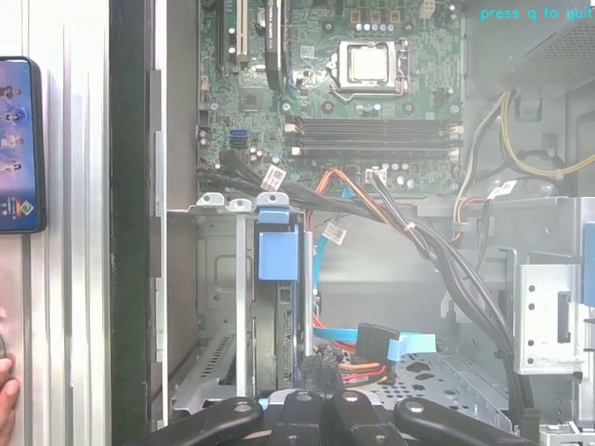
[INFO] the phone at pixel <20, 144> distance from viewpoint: 34.5cm.
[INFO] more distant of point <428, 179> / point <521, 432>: Point <428, 179>.
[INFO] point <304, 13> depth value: 34.2cm.
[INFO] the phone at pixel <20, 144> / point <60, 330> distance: 18.6cm.
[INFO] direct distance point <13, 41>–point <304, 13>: 28.2cm.
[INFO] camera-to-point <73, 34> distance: 35.6cm.
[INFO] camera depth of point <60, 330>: 36.3cm.
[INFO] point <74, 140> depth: 35.9cm.
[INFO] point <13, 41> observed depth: 35.3cm.
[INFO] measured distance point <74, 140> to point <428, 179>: 34.5cm.
